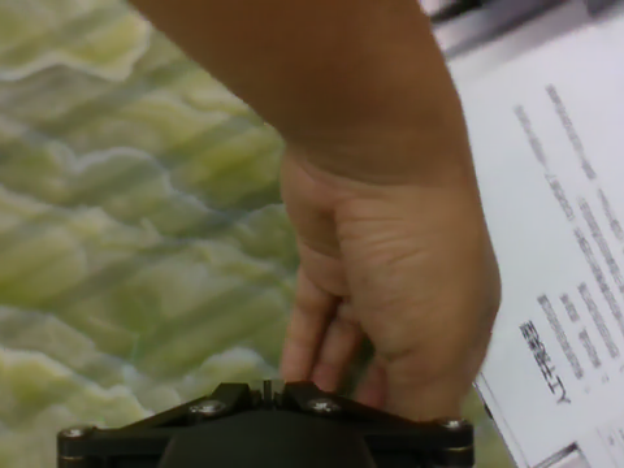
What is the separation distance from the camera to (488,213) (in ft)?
1.07

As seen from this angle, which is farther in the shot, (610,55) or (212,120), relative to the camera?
(610,55)

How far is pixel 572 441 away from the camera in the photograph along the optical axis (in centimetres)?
33.3

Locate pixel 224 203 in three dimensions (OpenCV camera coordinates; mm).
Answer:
(-46, -16, 304)

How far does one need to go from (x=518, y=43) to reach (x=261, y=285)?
19.2 cm

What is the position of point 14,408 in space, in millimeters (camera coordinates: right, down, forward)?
(-148, 87, 287)

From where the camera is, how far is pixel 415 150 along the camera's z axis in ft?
0.56

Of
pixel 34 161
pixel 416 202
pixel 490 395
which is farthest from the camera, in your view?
pixel 490 395

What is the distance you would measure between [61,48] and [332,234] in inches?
7.30

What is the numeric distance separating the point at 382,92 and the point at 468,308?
7.5 cm

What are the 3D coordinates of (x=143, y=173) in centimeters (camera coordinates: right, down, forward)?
(-8.7, -3.1, 29.7)

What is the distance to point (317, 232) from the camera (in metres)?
0.21

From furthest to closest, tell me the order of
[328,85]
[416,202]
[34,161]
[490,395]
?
[490,395], [34,161], [416,202], [328,85]

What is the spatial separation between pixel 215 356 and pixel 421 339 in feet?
0.48

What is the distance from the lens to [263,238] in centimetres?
30.7

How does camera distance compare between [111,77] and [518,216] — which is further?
[518,216]

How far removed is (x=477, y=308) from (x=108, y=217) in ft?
0.62

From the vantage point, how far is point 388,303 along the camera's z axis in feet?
0.61

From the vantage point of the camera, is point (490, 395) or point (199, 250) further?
point (490, 395)

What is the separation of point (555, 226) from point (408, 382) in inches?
6.93

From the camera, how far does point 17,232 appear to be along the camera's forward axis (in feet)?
0.94

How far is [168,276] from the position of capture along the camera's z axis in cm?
29.9

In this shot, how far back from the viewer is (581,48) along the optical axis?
0.33 meters
